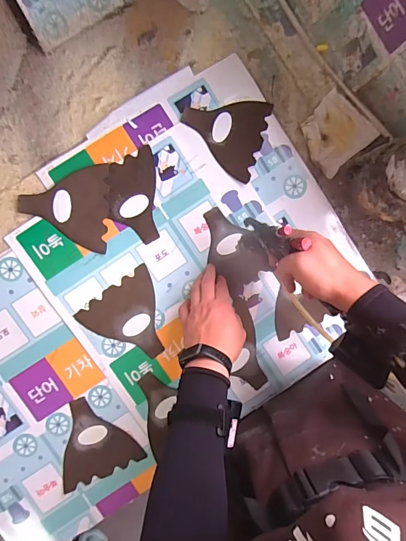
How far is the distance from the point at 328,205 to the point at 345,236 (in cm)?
5.9

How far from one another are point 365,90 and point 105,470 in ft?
2.516

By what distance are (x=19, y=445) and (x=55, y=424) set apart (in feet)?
0.230

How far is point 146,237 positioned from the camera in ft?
1.942

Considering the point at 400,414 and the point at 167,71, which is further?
the point at 167,71

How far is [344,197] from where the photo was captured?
0.603 metres

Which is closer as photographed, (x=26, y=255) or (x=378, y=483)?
(x=378, y=483)

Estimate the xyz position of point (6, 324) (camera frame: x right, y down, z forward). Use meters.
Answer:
(-0.320, 0.088, 0.590)

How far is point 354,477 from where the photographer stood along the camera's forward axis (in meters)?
0.350

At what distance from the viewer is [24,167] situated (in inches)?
22.61

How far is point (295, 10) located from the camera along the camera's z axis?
1.943 ft

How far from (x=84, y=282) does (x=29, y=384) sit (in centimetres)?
19.6

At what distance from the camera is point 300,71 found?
60.2cm

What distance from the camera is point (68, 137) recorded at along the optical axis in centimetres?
57.9

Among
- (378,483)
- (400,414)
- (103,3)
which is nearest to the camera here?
(378,483)

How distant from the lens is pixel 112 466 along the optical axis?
2.000 ft

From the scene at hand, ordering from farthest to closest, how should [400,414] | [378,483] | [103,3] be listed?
1. [103,3]
2. [400,414]
3. [378,483]

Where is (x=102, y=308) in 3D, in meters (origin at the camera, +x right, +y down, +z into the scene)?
(-0.166, 0.062, 0.595)

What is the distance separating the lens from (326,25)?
0.575 m

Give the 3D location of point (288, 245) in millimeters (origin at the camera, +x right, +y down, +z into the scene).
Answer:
(104, -31, 443)

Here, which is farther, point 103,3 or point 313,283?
point 103,3

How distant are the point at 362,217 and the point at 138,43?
0.464m

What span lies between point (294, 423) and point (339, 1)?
60.5 centimetres
